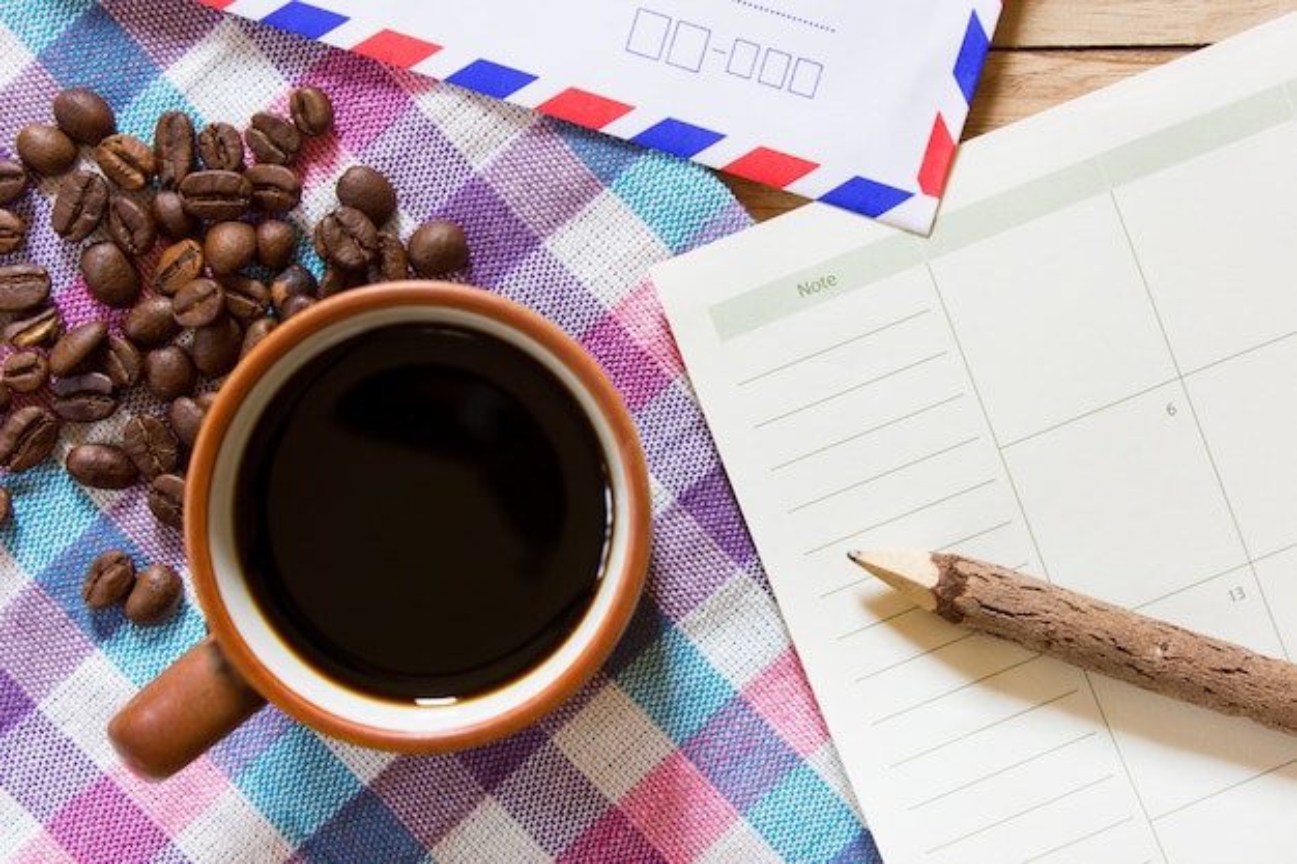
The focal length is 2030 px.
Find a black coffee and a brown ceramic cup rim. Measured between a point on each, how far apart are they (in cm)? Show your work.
Black coffee: pixel (423, 510), depth ≈ 36.1 cm
Brown ceramic cup rim: pixel (297, 672), depth ≈ 34.7 cm
Gap across the image ≈ 3.4 cm
Depth gap = 36.1 - 34.7 = 1.4 cm
Total distance = √(gap across the image² + depth gap²) = √(3.4² + 1.4²) = 3.7 cm
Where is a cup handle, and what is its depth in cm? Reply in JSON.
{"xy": [183, 713], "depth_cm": 33.5}
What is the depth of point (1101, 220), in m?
0.388
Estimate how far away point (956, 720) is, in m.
0.390
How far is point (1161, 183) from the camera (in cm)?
38.7
